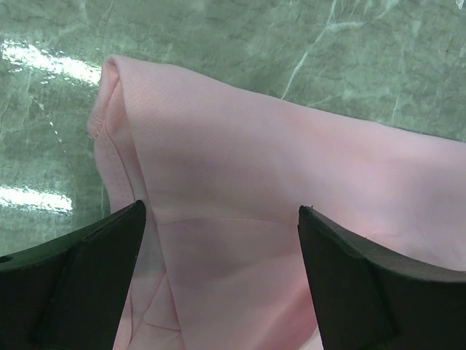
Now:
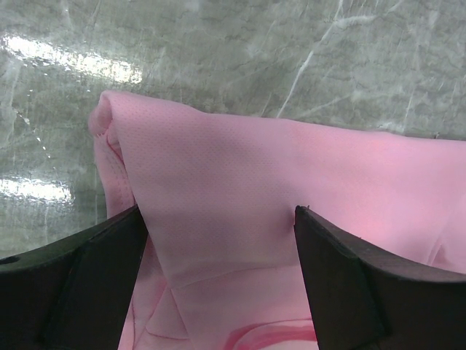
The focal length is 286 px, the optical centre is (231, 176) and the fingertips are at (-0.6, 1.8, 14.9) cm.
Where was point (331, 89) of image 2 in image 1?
[324, 88]
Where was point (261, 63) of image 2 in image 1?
[259, 61]
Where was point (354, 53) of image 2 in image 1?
[345, 56]
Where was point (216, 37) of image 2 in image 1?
[219, 36]
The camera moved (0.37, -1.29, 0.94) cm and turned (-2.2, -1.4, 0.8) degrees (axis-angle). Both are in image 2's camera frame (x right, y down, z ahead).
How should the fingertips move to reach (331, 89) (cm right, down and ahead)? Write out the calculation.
Same point in image 1: (324, 88)
Lens distortion: small
Without the rotation = (324, 88) rotated by (2.2, 1.4, -0.8) degrees = (332, 74)
Parallax in y = 74 − 89 = -15 px
Pixels from centre = 74 − 176 = -102 px
Depth = (focal length × move down − pixels from centre × move ahead) ÷ parallax = (286 × (-1.29) − (-102) × 0.94) ÷ (-15) = (-368.94 − (-95.88)) ÷ (-15) = -273.06 ÷ (-15) = 18.2 cm
Right of the camera = (x − centre x) × depth ÷ focal length = (331 − 231) × 18.2 ÷ 286 = 6.4 cm
Down from the camera = (y − centre y) × depth ÷ focal length = (89 − 176) × 18.2 ÷ 286 = -5.5 cm
Offset = (right, down, depth) − fingertips = (6.4, -5.5, 18.2) − (-0.6, 1.8, 14.9) = (7.0, -7.3, 3.3) cm
Between the fingers? no
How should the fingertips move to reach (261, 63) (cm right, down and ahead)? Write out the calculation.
Same point in image 1: (259, 61)
Lens distortion: small
Without the rotation = (259, 61) rotated by (2.2, 1.4, -0.8) degrees = (265, 47)
Parallax in y = 47 − 63 = -16 px
Pixels from centre = 47 − 176 = -129 px
Depth = (focal length × move down − pixels from centre × move ahead) ÷ parallax = (286 × (-1.29) − (-129) × 0.94) ÷ (-16) = (-368.94 − (-121.26)) ÷ (-16) = -247.68 ÷ (-16) = 15.5 cm
Right of the camera = (x − centre x) × depth ÷ focal length = (261 − 231) × 15.5 ÷ 286 = 1.6 cm
Down from the camera = (y − centre y) × depth ÷ focal length = (63 − 176) × 15.5 ÷ 286 = -6.1 cm
Offset = (right, down, depth) − fingertips = (1.6, -6.1, 15.5) − (-0.6, 1.8, 14.9) = (2.2, -7.9, 0.6) cm
Between the fingers? no
